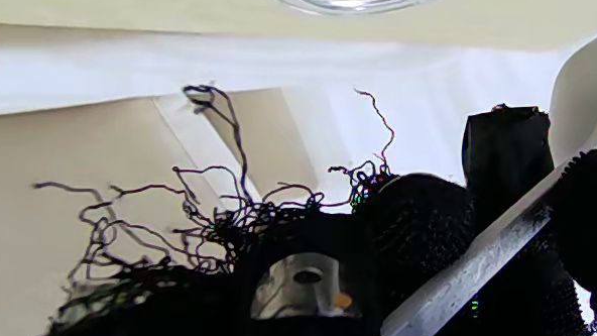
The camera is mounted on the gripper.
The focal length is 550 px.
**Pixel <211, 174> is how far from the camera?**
About 0.510 meters.

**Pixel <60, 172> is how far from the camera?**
About 0.461 meters.

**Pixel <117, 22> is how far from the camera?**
About 0.509 meters.

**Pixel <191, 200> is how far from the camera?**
About 0.492 meters.

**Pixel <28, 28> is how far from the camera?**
About 0.489 meters.

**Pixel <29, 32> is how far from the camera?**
About 0.489 meters.

